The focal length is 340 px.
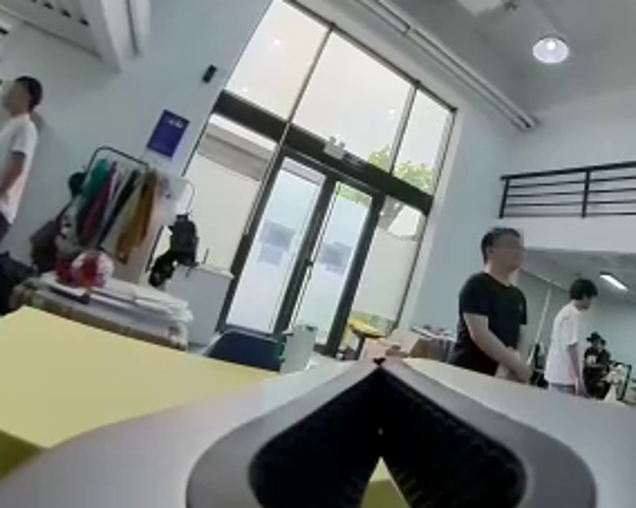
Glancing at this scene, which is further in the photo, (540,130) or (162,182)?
(540,130)

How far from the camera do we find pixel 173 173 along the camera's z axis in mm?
3283

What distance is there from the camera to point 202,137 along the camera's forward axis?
3.827 m

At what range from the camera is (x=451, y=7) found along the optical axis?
434.1cm

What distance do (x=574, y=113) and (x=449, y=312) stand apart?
3923mm

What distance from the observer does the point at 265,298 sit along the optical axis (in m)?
4.301

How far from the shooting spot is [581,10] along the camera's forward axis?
11.084 feet

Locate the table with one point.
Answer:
[34,377]

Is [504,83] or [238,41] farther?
[504,83]

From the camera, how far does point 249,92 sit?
3954 mm

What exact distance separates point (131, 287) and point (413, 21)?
458.6 cm

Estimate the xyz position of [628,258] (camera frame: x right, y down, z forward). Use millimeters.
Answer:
(4213, 230, 3563)

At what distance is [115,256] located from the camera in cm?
295.8

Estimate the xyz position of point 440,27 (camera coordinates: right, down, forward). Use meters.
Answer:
(1.856, -3.543, 4.349)

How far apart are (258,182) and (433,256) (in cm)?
270.8

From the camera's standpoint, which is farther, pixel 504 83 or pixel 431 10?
pixel 504 83

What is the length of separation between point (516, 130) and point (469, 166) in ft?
5.009

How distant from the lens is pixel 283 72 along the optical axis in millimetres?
4093
